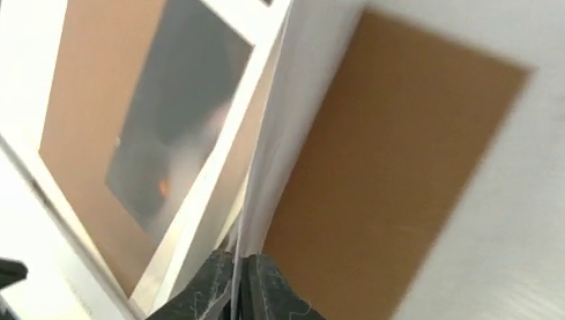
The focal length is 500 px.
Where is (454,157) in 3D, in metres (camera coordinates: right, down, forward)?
(0.088, -0.001, 0.263)

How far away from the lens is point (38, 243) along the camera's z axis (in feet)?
1.76

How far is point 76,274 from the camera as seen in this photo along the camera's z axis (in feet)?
1.60

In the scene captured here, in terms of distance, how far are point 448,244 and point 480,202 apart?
0.03 m

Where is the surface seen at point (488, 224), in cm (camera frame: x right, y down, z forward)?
(10.2, 3.3, 25.5)

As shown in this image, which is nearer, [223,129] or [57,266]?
[223,129]

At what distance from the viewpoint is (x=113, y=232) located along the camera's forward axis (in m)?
0.45

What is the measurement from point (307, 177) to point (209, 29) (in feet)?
0.43

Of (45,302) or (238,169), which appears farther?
(45,302)

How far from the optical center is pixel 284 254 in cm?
33.1

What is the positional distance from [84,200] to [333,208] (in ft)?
0.92

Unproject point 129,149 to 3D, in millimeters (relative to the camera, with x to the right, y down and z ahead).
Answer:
(-132, -9, 426)

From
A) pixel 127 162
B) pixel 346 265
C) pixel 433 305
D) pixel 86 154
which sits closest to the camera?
pixel 433 305

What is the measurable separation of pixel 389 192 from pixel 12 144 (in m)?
0.47

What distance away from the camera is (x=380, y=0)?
285mm

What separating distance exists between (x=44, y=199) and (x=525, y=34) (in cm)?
47.8

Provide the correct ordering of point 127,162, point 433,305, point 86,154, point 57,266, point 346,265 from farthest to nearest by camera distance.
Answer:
point 57,266 > point 86,154 > point 127,162 > point 346,265 > point 433,305

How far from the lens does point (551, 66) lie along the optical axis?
23.6cm

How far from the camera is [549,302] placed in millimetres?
239

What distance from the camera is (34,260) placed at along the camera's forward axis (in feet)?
1.80

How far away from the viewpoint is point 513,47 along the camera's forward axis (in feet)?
0.81

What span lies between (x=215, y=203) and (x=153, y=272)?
100 millimetres

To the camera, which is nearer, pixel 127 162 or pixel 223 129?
pixel 223 129
